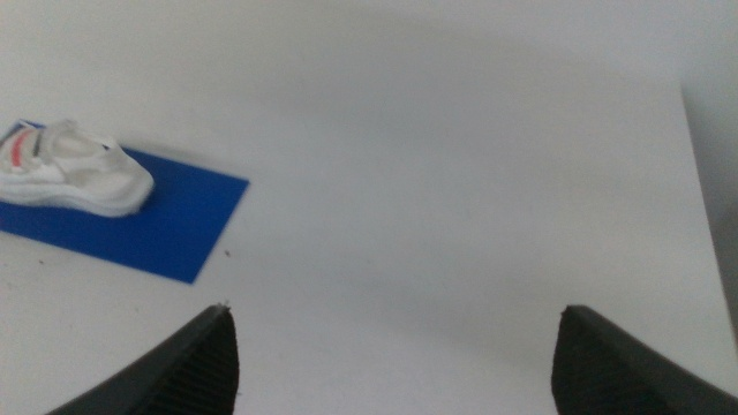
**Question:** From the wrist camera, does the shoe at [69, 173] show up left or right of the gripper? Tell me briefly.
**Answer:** Should be left.

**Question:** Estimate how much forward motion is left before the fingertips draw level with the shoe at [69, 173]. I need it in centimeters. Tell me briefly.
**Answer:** About 24 centimetres along the axis.

